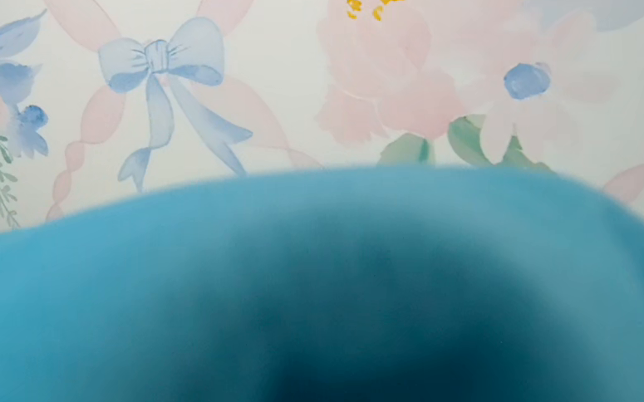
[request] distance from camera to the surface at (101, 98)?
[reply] It's 0.557 m away.
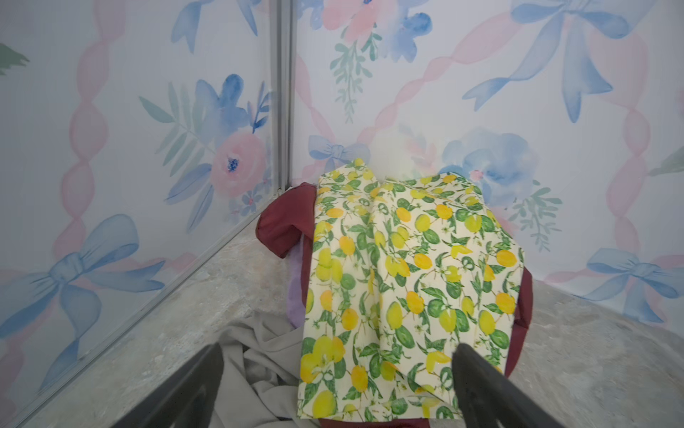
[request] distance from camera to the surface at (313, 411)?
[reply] It's 0.209 m away.
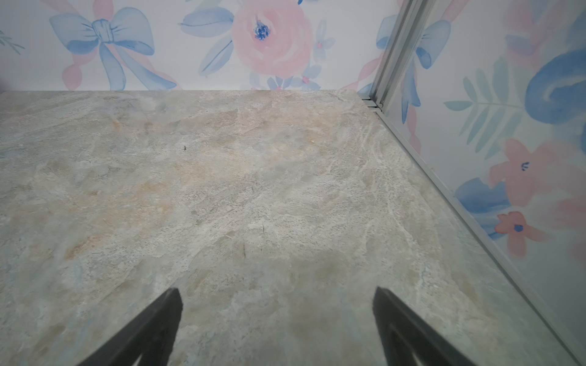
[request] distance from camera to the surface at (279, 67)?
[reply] It's 0.395 m away.
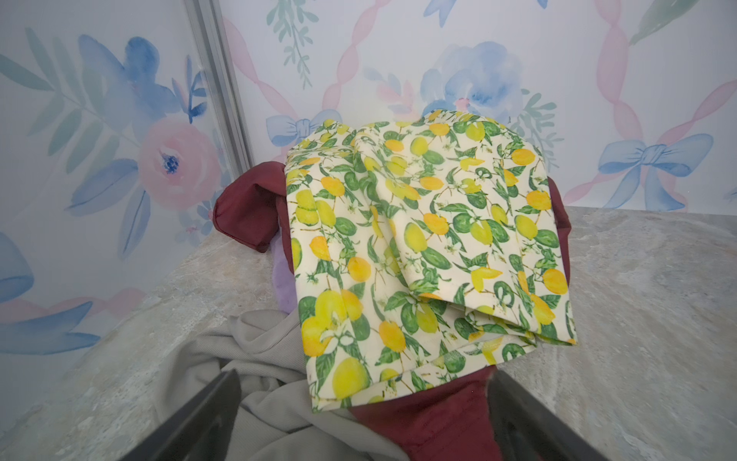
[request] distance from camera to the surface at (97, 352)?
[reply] It's 0.225 m away.
